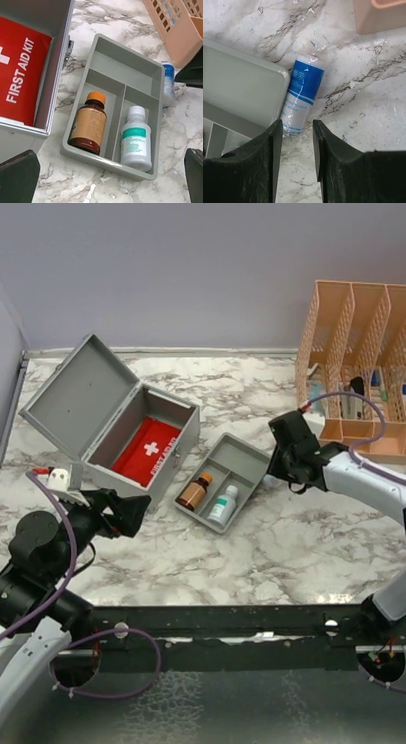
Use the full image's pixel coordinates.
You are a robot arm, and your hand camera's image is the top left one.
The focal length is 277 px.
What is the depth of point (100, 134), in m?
0.374
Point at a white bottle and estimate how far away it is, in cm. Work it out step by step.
Position in the image: (136, 138)
Edge pixels: (120, 138), (150, 138)
Span in pixels = 150 - 120 = 30 px
True span ≈ 4.3 cm
Distance = focal length × true span / span in pixels = 277 × 4.3 / 30 = 39.7 cm
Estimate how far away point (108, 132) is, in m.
0.430
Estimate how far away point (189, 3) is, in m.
0.655
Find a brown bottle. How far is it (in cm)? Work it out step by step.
Position in the image: (88, 124)
Edge pixels: (75, 116), (105, 125)
Span in pixels = √((105 - 75)² + (125 - 116)²) = 31 px
True span ≈ 4.3 cm
Distance = focal length × true span / span in pixels = 277 × 4.3 / 31 = 38.4 cm
